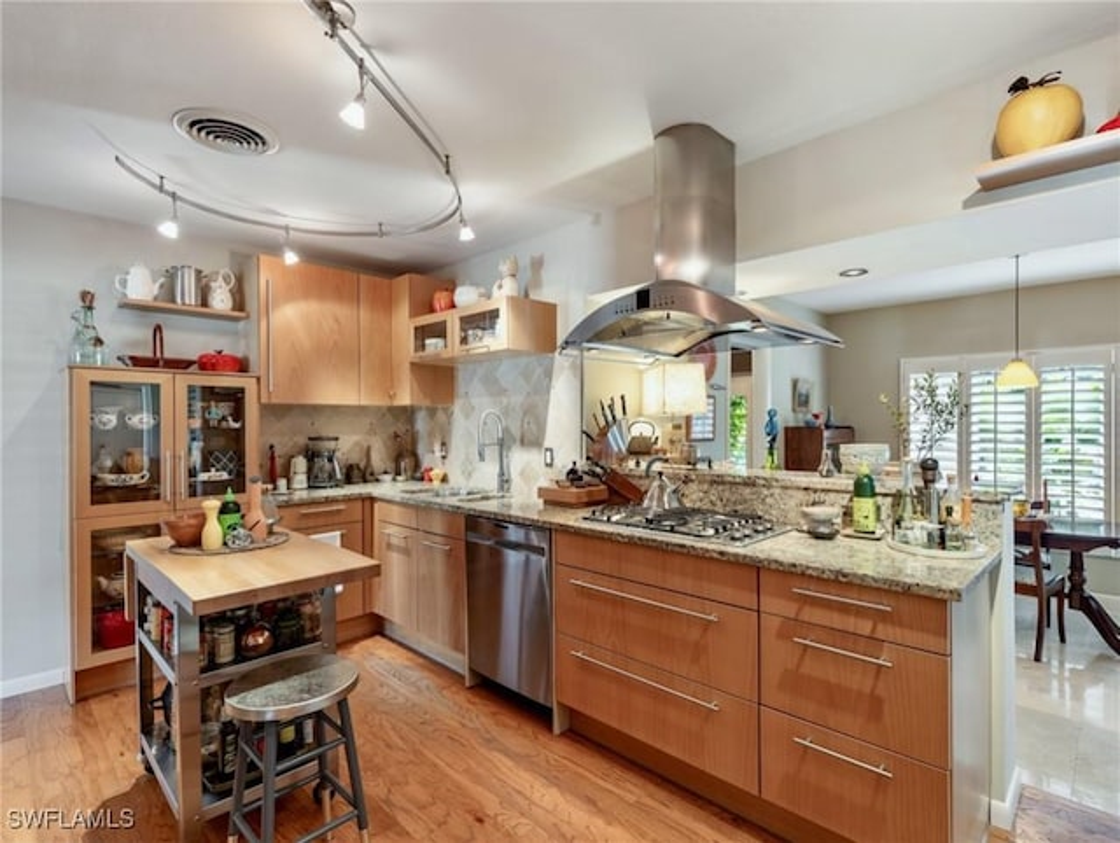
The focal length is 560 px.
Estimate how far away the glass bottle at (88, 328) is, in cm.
286.9
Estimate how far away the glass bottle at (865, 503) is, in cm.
199.5
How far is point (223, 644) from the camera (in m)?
1.804
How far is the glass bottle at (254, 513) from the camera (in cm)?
220.1
